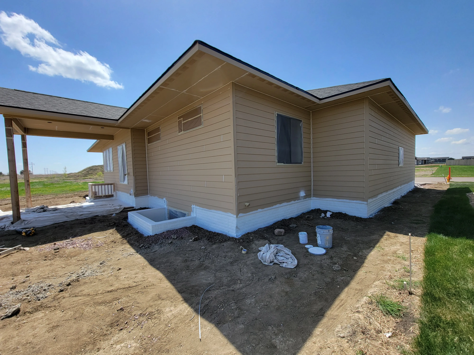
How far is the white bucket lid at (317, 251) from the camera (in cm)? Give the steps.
Endpoints: (308, 251), (326, 250)
Real size ≈ 31.4 cm
Size in pixels = √((326 - 308)² + (251 - 250)²) = 18 px
Focal length ≈ 190 px
Distance = focal length · real size / size in pixels = 190 · 31.4 / 18 = 331.4 cm
